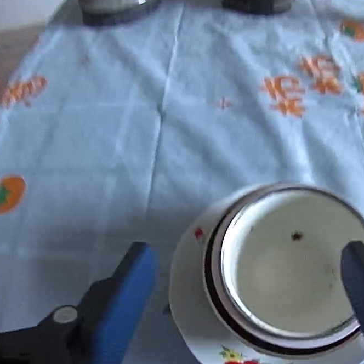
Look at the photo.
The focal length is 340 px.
The worktop near (125, 137) is at a depth of 0.399 m.
The estimated depth of the bowl near (293, 275) from the camera is 0.262 m.
The direct distance between pixel (229, 19) and the worktop near (125, 137) works out to 0.296 m.
Seen from the camera, pixel (140, 56) lies at a depth of 0.489 m.
From the look of it, pixel (229, 19) is 0.524 m from the camera.
